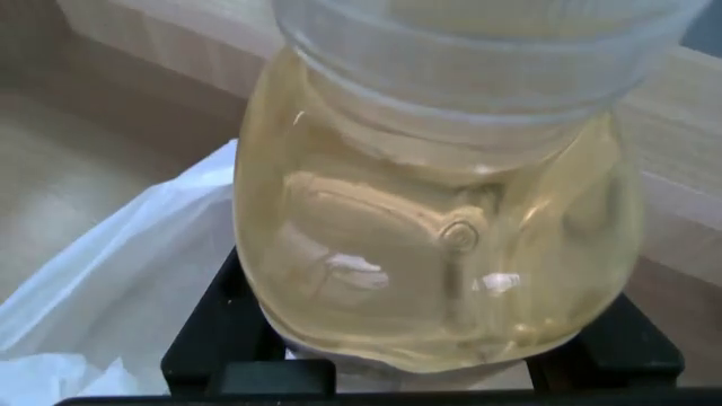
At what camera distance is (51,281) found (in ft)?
1.010

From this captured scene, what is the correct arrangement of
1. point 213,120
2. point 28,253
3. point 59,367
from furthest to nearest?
point 213,120, point 28,253, point 59,367

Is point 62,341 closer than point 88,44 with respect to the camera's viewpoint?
Yes

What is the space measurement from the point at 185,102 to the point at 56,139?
17.9cm

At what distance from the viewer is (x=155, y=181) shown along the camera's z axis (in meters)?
0.496

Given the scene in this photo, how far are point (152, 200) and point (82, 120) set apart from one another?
0.312 metres

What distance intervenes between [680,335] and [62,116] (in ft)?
3.045

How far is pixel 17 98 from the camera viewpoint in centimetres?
53.6

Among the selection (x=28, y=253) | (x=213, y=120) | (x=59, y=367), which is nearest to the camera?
(x=59, y=367)

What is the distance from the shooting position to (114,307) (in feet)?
1.144

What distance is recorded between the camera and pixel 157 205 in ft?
1.121

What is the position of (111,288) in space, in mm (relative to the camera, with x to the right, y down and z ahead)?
(-236, 83, 344)

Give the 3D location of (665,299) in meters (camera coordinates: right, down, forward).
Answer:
(0.430, 0.139, 0.512)

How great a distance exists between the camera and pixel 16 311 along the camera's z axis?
0.298 meters

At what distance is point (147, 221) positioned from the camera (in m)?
0.339

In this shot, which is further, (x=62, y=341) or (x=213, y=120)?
(x=213, y=120)

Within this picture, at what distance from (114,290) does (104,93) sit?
37.3 centimetres

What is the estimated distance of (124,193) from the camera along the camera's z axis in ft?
1.578

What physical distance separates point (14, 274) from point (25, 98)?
29.0 centimetres

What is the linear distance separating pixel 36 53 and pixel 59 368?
552 mm

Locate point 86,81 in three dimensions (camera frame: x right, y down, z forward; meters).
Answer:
(-0.433, -0.189, 0.573)

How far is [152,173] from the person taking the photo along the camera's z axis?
0.503 metres
